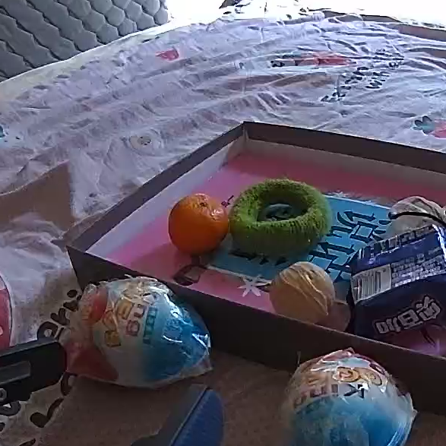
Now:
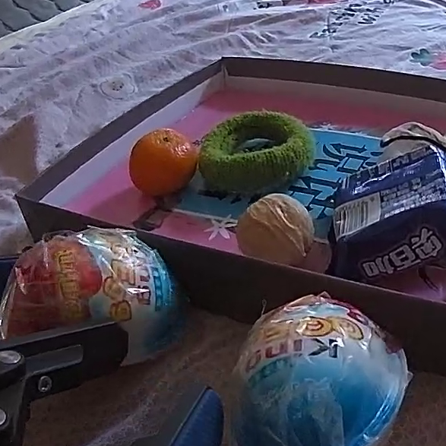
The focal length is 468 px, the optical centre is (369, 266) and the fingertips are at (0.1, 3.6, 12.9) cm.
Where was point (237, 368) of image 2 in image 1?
[285, 404]
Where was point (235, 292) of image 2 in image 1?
[267, 343]
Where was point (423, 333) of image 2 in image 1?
[425, 381]
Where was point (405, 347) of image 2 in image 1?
[411, 392]
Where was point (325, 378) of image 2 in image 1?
[356, 413]
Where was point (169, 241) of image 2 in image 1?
[206, 296]
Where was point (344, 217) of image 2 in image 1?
[361, 284]
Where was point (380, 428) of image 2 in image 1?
out of view
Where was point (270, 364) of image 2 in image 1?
[314, 402]
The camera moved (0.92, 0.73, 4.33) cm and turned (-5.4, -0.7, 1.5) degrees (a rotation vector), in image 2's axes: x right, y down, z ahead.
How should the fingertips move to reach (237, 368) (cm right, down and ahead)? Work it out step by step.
Match in image 1: (285, 404)
Lens distortion: small
With the camera's turn undone = (285, 404) rotated by (5.4, 0.7, -1.5) degrees = (296, 359)
Parallax in x = 296 - 237 = 59 px
Pixels from centre = 296 - 369 = -73 px
Depth = (focal length * move right - pixels from centre * move ahead) / parallax = (468 * 0.92 - (-73) * 4.33) / 59 = (430.56 - (-316.09)) / 59 = 746.65 / 59 = 12.7 cm
Right of the camera ~ -3.7 cm
Down from the camera ~ 2.9 cm
Offset = (right, down, depth) - fingertips = (-3.7, 2.9, 12.7) - (0.1, 3.6, 12.9) = (-3.8, -0.7, -0.2) cm
Would the fingertips close on that exact spot? maybe
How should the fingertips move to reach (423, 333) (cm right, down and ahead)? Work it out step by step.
Match in image 1: (425, 381)
Lens distortion: small
With the camera's turn undone = (425, 381) rotated by (5.4, 0.7, -1.5) degrees = (432, 334)
Parallax in x = 432 - 423 = 9 px, too small to triangulate
Depth ~ 16.1 cm
Right of the camera = (x - centre x) * depth / focal length = (423 - 369) * 16.1 / 468 = 1.9 cm
Down from the camera = (y - centre y) * depth / focal length = (333 - 266) * 16.1 / 468 = 2.3 cm
Offset = (right, down, depth) - fingertips = (1.9, 2.3, 16.1) - (0.1, 3.6, 12.9) = (1.8, -1.3, 3.2) cm
Would the fingertips close on that exact spot? no
